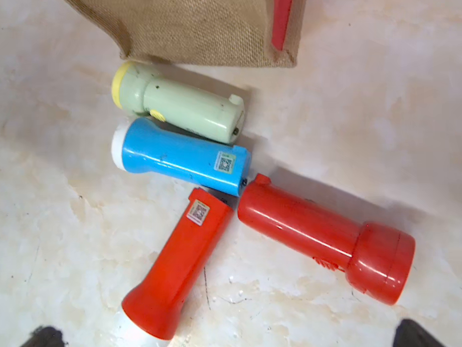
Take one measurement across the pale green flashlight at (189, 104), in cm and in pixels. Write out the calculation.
Real size ≈ 12.5 cm
Opposite edges: (112, 80), (243, 122)
Size in the image = √((243 - 112)² + (122 - 80)²) = 138 px
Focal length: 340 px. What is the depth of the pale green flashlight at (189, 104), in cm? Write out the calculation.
Depth = focal length × real size / size in the image = 340 × 12.5 / 138 = 30.8 cm
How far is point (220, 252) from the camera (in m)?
0.290
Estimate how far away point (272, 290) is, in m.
0.271
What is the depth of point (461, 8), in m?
0.279
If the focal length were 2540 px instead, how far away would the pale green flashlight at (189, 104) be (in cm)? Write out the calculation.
Depth = focal length × real size / size in the image = 2540 × 12.5 / 138 = 230.1 cm
